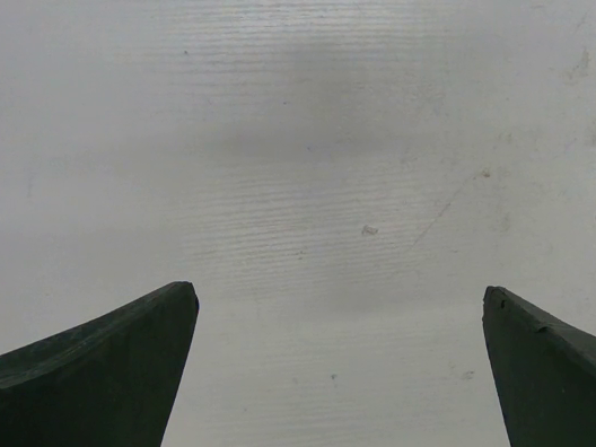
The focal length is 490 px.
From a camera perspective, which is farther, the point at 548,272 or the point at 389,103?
the point at 548,272

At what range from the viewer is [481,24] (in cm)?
23.7

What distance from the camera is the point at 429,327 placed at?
11.46 inches

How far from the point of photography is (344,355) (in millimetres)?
297

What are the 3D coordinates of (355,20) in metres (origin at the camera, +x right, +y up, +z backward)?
(0.028, 0.099, -0.239)

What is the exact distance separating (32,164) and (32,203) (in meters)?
0.02

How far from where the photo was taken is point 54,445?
0.277 feet

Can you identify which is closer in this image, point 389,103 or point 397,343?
point 389,103

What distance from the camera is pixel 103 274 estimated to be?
28.3 centimetres

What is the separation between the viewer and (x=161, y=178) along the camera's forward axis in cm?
26.6

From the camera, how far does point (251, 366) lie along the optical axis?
0.30 m

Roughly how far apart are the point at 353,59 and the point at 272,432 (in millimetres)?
234

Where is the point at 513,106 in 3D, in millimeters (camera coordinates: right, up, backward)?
(114, 62, -249)

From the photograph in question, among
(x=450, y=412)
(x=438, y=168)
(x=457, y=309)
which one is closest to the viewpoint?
(x=438, y=168)

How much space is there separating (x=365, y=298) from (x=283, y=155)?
0.315 ft

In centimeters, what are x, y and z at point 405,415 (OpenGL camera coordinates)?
(7.1, -12.7, -31.2)

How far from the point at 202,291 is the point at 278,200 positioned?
0.229 ft

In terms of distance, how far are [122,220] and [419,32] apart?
7.20 inches

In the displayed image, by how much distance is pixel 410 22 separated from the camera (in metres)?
0.24

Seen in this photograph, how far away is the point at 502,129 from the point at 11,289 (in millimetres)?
283

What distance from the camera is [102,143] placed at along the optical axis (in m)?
0.26

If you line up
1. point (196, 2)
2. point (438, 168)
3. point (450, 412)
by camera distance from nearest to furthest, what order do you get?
point (196, 2)
point (438, 168)
point (450, 412)
